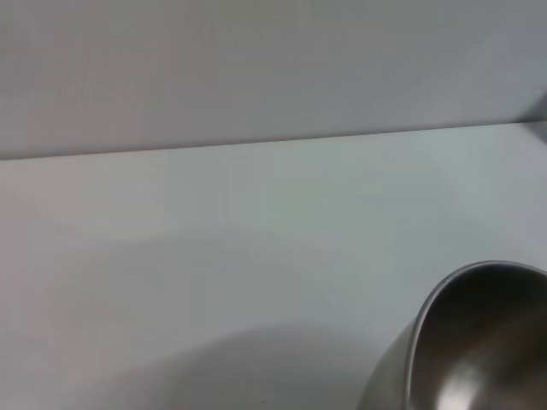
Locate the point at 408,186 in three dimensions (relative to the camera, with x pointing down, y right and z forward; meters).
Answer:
(-0.019, 0.130, 0.484)

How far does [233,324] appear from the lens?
1.104ft

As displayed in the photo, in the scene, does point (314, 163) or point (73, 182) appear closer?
point (73, 182)

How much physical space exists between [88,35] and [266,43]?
11.7 centimetres

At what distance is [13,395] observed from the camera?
0.267 m

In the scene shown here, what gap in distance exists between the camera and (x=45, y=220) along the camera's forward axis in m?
0.337

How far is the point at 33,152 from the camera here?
0.364 metres

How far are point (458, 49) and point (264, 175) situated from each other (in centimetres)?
19.9

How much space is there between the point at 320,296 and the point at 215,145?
0.155 m

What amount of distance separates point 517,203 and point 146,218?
14.87 inches

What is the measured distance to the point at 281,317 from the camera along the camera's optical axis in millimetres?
352

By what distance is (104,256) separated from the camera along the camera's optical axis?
0.335 m

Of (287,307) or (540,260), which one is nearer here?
(287,307)

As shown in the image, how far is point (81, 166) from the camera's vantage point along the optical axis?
37.3cm

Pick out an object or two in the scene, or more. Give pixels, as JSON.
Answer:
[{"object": "bowl", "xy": [479, 342]}]

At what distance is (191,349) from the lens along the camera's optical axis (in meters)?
0.316

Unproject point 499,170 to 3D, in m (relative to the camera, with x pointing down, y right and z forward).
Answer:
(-0.039, 0.248, 0.562)

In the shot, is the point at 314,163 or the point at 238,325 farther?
the point at 314,163
